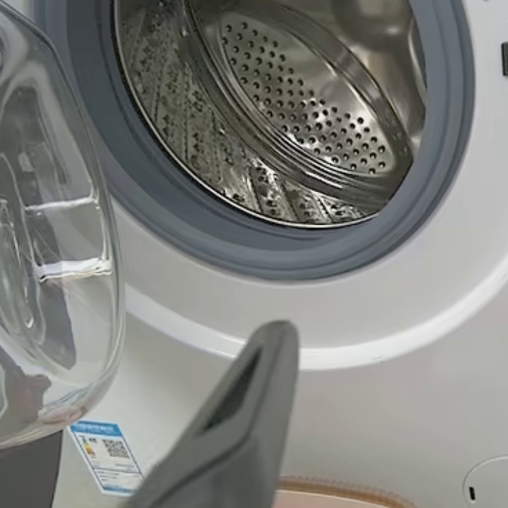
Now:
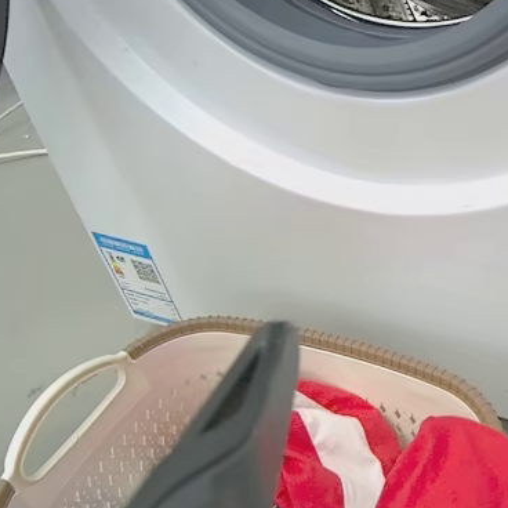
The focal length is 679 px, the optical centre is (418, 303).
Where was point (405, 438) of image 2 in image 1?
out of view
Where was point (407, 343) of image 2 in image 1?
[350, 474]
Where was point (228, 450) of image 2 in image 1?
on the gripper
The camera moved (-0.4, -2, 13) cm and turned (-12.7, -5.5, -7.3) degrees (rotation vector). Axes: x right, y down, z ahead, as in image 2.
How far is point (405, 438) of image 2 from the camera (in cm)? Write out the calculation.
In image 1: out of view, so can't triangulate
Depth by eye ≈ 51.8 cm
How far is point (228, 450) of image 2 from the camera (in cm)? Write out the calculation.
In image 1: it moves with the camera, so can't triangulate
Depth by eye ≈ 8.3 cm
